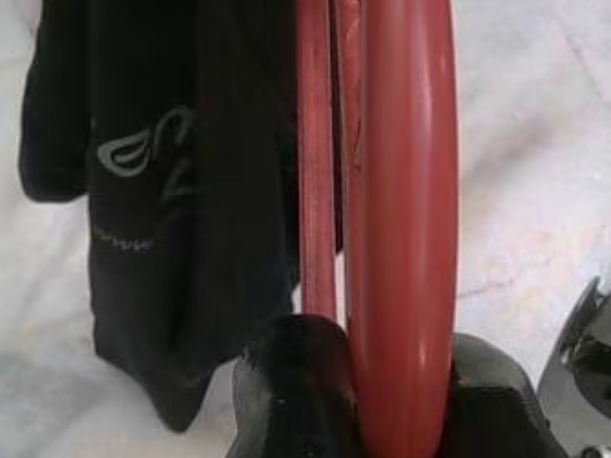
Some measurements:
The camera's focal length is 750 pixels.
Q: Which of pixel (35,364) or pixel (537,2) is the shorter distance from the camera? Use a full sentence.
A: Checking pixel (35,364) against pixel (537,2), the one with less depth is pixel (35,364).
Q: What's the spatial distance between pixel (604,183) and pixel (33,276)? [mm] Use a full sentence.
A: In the real scene, pixel (604,183) and pixel (33,276) are separated by 691 millimeters, point to point.
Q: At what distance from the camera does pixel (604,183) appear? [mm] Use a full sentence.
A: Relative to the camera, pixel (604,183) sits at a depth of 930 millimeters.
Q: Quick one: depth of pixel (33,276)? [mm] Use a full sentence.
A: Along the camera's viewing axis, pixel (33,276) is 797 millimeters out.
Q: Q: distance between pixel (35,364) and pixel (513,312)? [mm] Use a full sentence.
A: As the crow flies, pixel (35,364) to pixel (513,312) is 529 millimeters.
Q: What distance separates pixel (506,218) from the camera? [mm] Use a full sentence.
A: From the lens, pixel (506,218) is about 892 millimeters away.
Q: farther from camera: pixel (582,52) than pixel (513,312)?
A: yes
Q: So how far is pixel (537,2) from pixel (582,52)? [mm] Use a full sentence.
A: As the crow flies, pixel (537,2) to pixel (582,52) is 91 millimeters.
